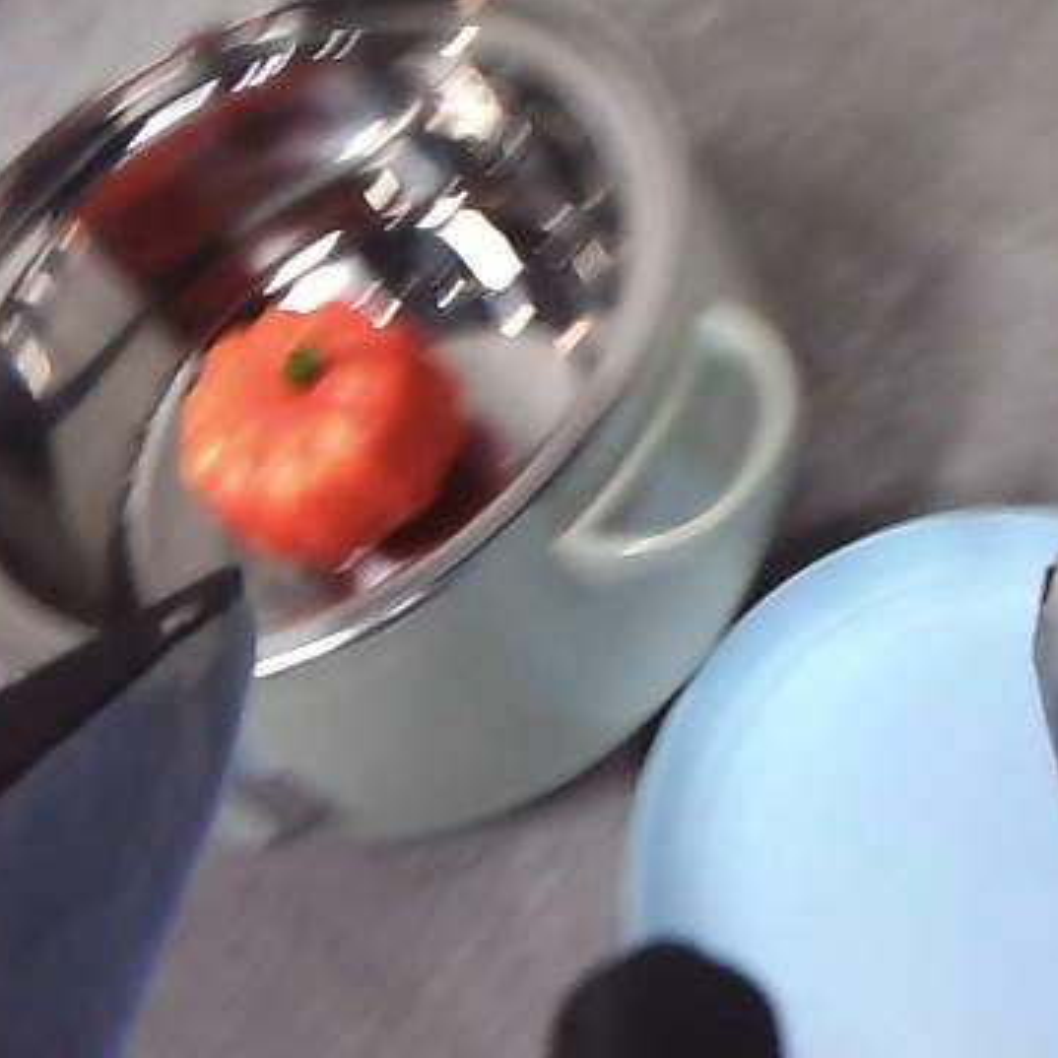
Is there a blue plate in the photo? Yes, a light blue plate is partly visible on the right.
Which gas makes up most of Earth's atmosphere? Nitrogen
Find the true width of the pumpkin at (314,441). A rough figure will do. 8 centimeters
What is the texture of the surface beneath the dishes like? Mottled grey, with faint streaks
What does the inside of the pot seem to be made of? It seems to be made of shiny, polished metal.
